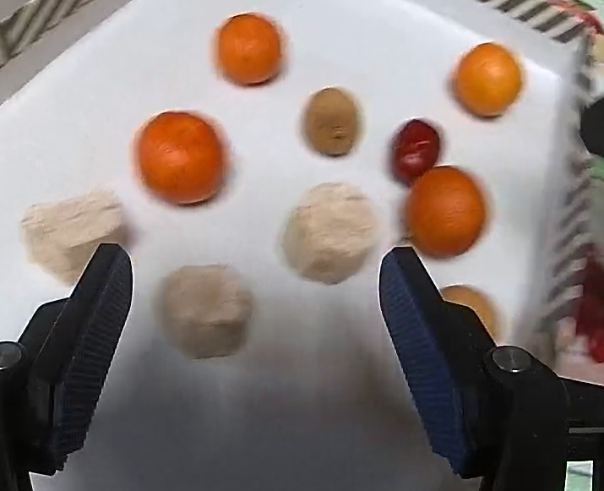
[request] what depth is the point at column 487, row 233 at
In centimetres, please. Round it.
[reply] 20 cm
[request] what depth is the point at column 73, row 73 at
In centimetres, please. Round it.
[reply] 20 cm
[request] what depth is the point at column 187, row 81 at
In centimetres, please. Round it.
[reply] 21 cm
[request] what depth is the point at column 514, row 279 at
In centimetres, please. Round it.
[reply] 19 cm
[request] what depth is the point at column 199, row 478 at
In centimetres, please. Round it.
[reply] 14 cm
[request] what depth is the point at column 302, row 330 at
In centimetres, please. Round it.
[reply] 17 cm
